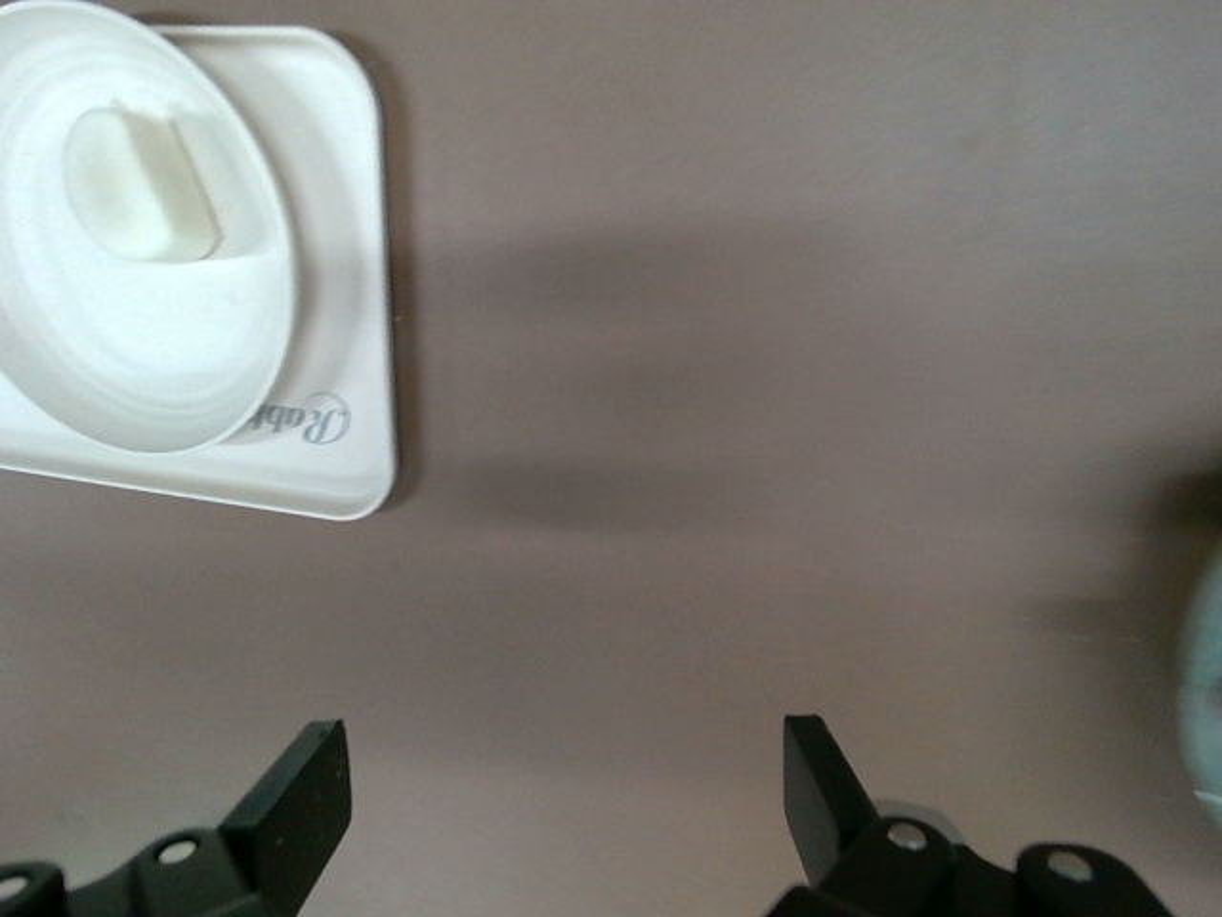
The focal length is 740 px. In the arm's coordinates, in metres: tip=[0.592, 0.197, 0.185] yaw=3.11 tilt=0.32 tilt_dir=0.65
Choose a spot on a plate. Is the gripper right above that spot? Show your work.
Plate: pixel (170, 365)
Where the gripper would land: (689, 470)
Offset right in the image ≈ -0.263 m
Offset up in the image ≈ 0.039 m
Image right, in the arm's axes = (cos(yaw), sin(yaw)) = (cos(3.11), sin(3.11)) = (-1.000, 0.032)
Image up, in the arm's axes = (-sin(yaw), cos(yaw)) = (-0.032, -1.000)
Move = offset right × image right + offset up × image up = -0.263 × (-1.000, 0.032) + 0.039 × (-0.032, -1.000) = (0.262, -0.047) m
Target = tip + move = (0.592, 0.197) + (0.262, -0.047) = (0.854, 0.150) m
Length of the move = √(0.262² + (-0.047)²) = 0.266 m
Lined up (within 0.02 m)? 0.266 ≥ 0.02, so no
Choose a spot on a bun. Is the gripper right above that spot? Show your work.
Bun: pixel (138, 184)
Where the gripper would land: (689, 470)
Offset right in the image ≈ -0.230 m
Offset up in the image ≈ 0.124 m
Image right, in the arm's axes = (cos(yaw), sin(yaw)) = (cos(3.11), sin(3.11)) = (-1.000, 0.032)
Image up, in the arm's axes = (-sin(yaw), cos(yaw)) = (-0.032, -1.000)
Move = offset right × image right + offset up × image up = -0.230 × (-1.000, 0.032) + 0.124 × (-0.032, -1.000) = (0.226, -0.131) m
Target = tip + move = (0.592, 0.197) + (0.226, -0.131) = (0.818, 0.066) m
Length of the move = √(0.226² + (-0.131)²) = 0.261 m
Lined up (within 0.02 m)? 0.261 ≥ 0.02, so no
